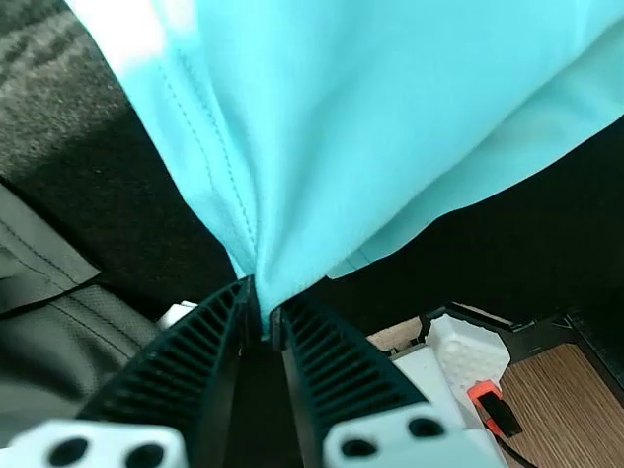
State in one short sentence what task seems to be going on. The gripper is pinching and lifting a piece of turquoise fabric.
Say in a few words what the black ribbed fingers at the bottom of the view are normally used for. Gripping and holding objects
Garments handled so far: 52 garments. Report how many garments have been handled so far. 52 garments
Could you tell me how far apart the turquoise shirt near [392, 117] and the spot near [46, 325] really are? 7.0 inches
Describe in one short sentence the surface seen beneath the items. The surface is dark, mostly black, with a wood-grain area at the lower right.
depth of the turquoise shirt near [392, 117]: 5.3 inches
